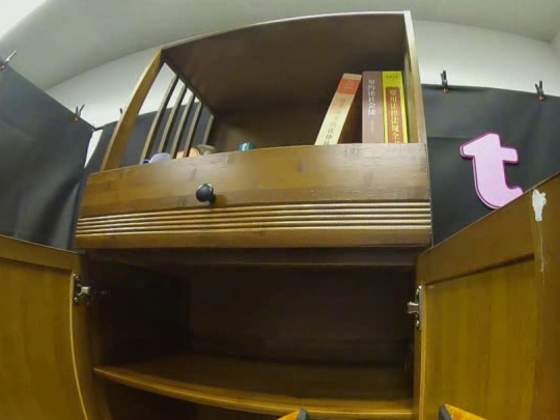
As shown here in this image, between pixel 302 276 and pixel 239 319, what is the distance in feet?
0.69

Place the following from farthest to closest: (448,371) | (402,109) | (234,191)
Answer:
(402,109)
(234,191)
(448,371)

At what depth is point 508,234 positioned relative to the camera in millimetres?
146

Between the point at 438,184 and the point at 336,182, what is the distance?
62.9cm

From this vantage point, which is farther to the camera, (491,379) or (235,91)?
(235,91)

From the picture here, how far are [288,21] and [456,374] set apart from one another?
0.79 meters

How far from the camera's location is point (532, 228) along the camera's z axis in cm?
12.0

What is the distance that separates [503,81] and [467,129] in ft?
3.37

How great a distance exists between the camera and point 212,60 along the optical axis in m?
0.80

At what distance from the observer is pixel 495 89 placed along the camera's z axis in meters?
1.00

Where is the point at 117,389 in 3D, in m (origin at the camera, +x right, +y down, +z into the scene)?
(-0.365, 0.384, 0.532)

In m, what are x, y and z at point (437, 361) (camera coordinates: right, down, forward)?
(0.150, 0.170, 0.268)

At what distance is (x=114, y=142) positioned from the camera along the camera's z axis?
61.2cm

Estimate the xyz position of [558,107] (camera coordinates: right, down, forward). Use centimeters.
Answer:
(100.6, -51.0, 88.3)

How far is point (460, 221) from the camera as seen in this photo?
2.738ft

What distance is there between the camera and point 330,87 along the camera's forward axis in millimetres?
865

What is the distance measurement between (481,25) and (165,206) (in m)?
2.54

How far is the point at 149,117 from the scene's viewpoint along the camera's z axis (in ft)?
4.34

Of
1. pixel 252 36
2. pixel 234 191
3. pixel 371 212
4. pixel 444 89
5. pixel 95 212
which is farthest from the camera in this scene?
pixel 444 89

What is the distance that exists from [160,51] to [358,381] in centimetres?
97.0

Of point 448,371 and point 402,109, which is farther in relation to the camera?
point 402,109

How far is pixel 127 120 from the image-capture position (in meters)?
0.64

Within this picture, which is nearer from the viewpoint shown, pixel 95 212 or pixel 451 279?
pixel 451 279
